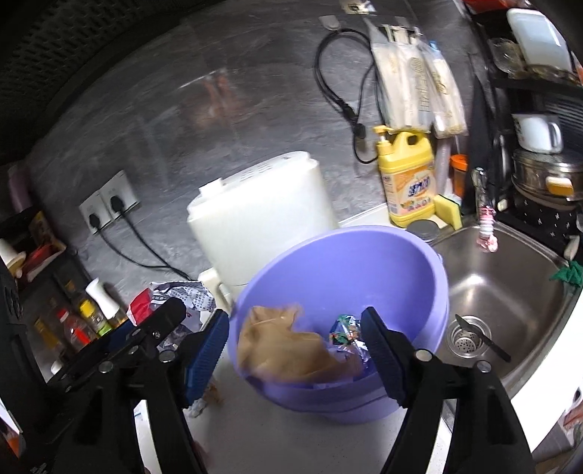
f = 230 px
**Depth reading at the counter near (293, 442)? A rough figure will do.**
About 196mm.

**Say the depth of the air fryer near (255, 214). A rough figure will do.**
About 263mm.

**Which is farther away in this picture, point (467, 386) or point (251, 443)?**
Point (251, 443).

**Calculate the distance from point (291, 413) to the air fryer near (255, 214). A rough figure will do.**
About 261mm.

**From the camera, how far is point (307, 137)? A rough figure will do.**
About 460mm.

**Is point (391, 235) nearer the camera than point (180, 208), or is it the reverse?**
Point (391, 235).

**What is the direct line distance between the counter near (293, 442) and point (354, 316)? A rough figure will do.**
About 194mm.

